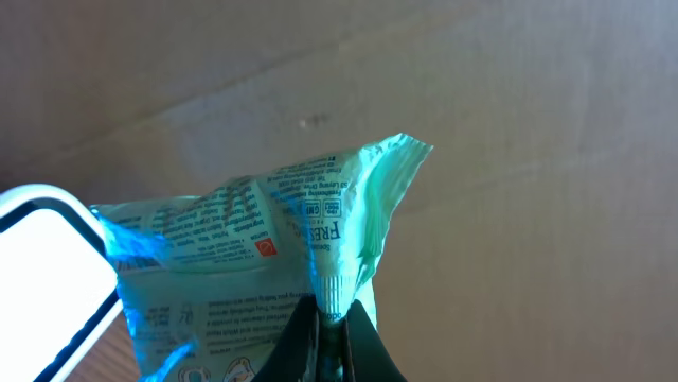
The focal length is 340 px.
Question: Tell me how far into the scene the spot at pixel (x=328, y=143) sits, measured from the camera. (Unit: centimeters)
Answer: 24cm.

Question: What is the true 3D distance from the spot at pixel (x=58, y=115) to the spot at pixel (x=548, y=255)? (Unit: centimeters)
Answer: 40cm.

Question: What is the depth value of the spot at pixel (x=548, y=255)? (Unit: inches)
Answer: 12in.

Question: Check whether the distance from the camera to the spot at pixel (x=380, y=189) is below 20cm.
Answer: Yep.

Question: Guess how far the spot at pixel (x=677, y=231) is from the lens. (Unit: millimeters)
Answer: 318mm.

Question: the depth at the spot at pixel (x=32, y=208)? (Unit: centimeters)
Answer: 16cm.

